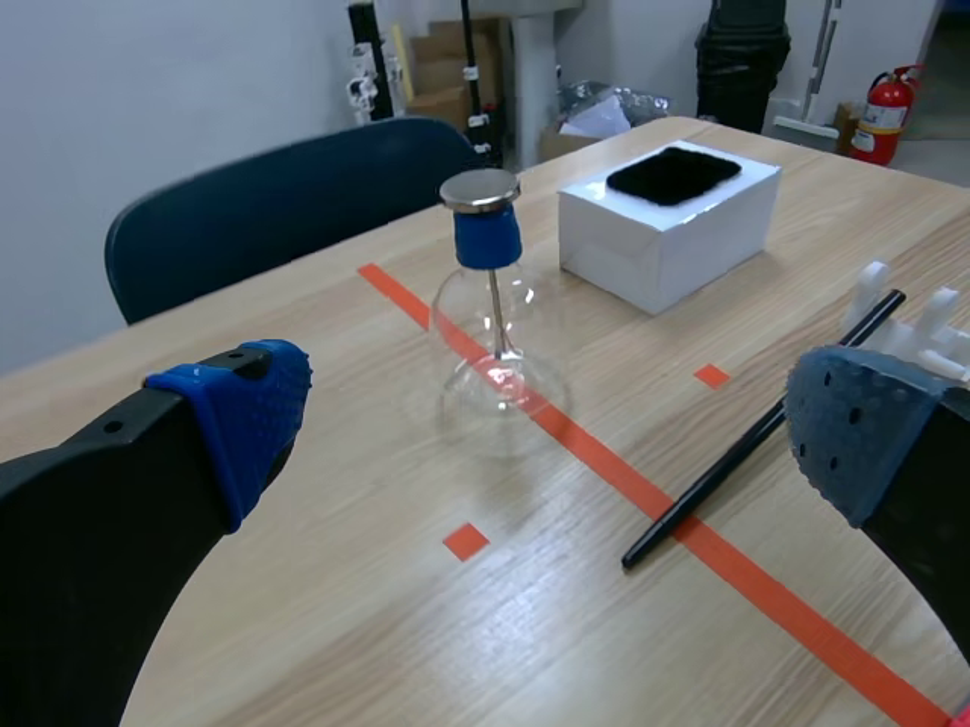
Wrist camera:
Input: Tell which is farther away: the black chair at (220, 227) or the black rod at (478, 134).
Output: That would be the black rod.
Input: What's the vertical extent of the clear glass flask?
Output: Its top is 0.155 metres up.
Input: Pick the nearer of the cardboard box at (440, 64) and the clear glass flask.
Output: The nearer one is the clear glass flask.
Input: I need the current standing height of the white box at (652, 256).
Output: I'd say 0.079 metres.
